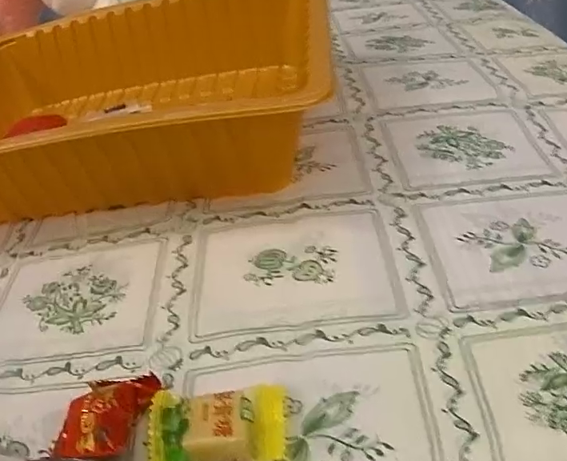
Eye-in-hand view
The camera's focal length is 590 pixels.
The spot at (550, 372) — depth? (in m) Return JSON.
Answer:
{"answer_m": 0.186}
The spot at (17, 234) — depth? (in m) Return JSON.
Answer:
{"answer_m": 0.313}
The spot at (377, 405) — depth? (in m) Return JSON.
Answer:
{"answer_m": 0.187}
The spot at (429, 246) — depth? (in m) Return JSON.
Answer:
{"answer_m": 0.249}
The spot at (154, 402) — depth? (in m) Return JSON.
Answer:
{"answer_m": 0.188}
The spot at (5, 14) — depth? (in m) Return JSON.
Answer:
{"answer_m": 0.487}
